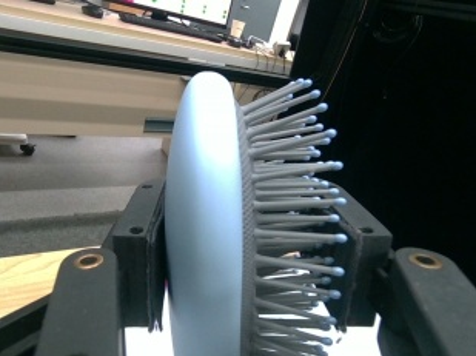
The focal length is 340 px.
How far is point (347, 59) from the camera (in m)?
1.185
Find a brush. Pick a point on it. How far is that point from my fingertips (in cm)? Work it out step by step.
Where the fingertips would meet: pixel (231, 207), depth ~ 11.4 cm
Brush: pixel (250, 201), depth ~ 8.2 cm
Forward = object depth - fingertip depth = 8.2 - 11.4 = -3.2 cm
Right of the fingertips ~ 0.2 cm
Down from the fingertips ~ -0.3 cm
Distance = sqrt(forward**2 + right**2 + down**2) = sqrt((-3.2)**2 + 0.2**2 + (-0.3)**2) = 3.2 cm
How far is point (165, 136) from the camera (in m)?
1.478
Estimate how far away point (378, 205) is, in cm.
128.2
